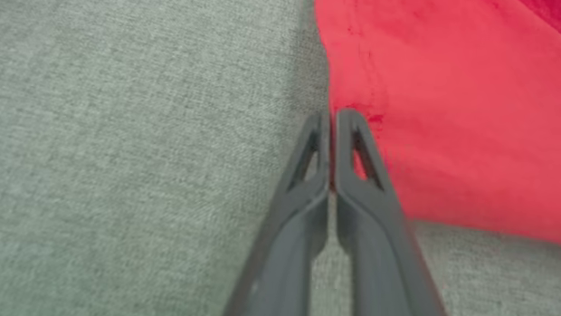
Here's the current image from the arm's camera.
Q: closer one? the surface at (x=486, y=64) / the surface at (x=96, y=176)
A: The surface at (x=96, y=176).
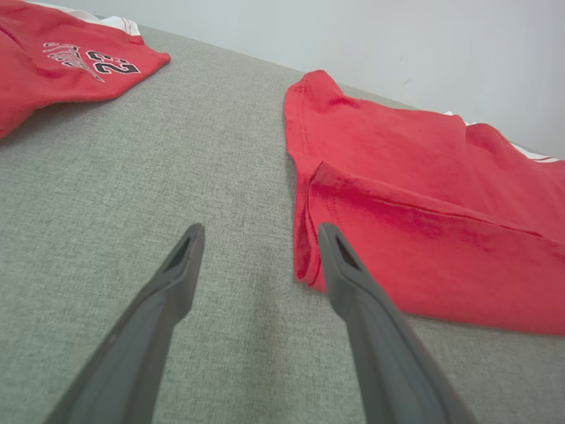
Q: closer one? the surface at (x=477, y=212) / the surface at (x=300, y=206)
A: The surface at (x=300, y=206).
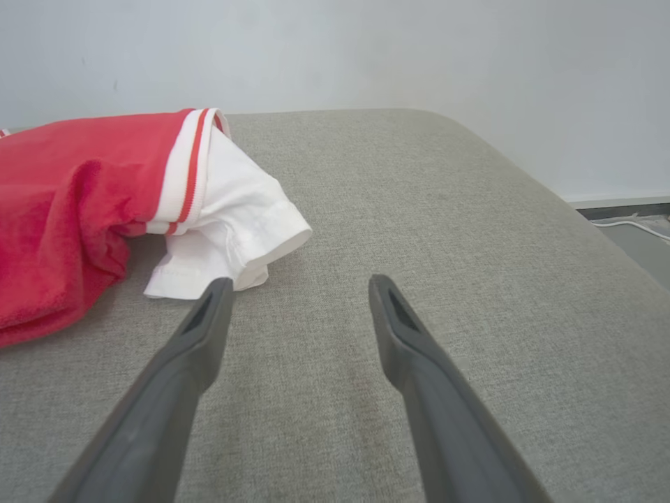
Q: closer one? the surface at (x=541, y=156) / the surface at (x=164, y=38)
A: The surface at (x=164, y=38).
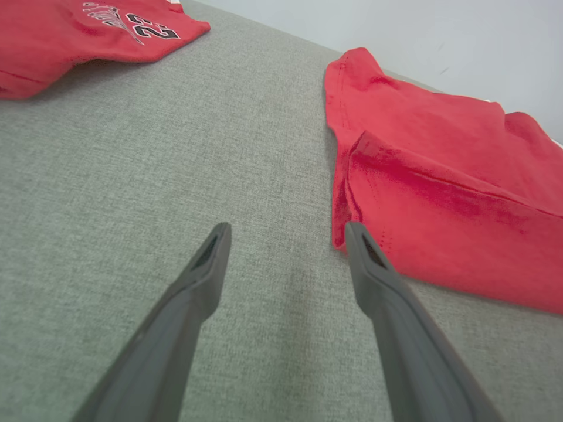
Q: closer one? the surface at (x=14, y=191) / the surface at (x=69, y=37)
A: The surface at (x=14, y=191).
